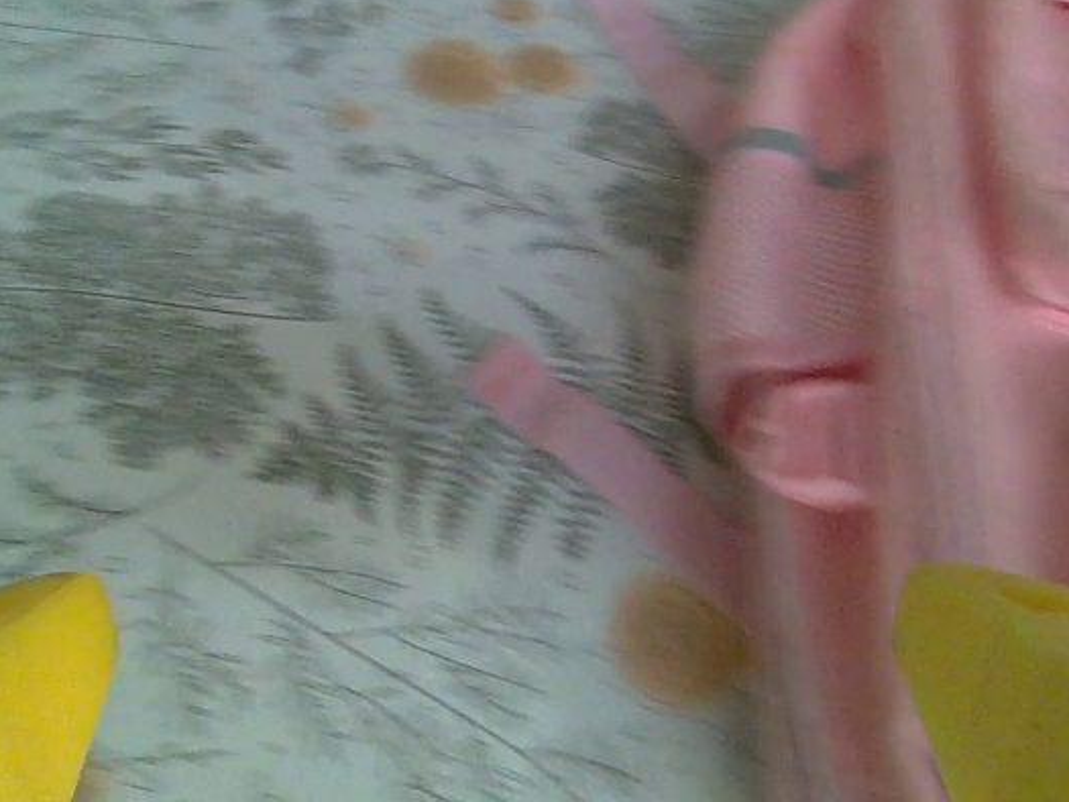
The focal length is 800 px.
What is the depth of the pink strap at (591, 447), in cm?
26.3
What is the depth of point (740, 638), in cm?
24.6
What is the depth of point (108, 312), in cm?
26.0
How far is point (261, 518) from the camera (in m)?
0.238
